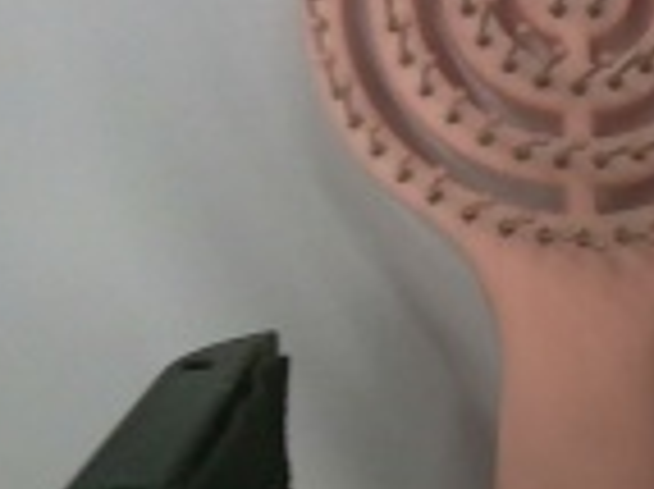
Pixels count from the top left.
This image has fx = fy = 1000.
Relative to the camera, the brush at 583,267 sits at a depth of 4.9 inches.
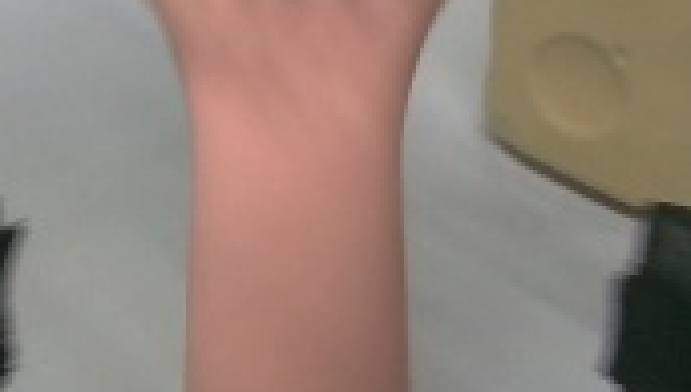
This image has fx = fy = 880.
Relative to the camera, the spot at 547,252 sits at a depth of 10.9 inches.
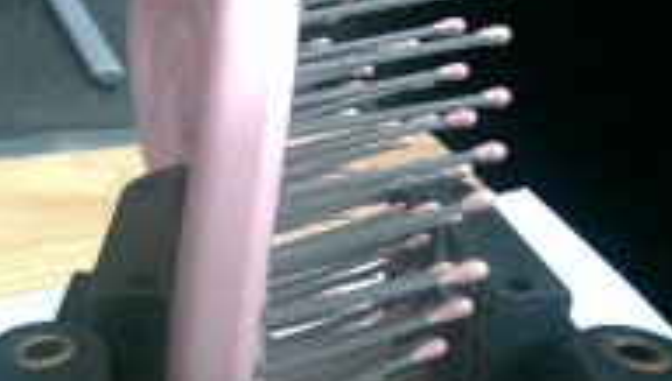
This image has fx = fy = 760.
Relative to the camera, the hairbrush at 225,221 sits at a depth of 2.7 inches.
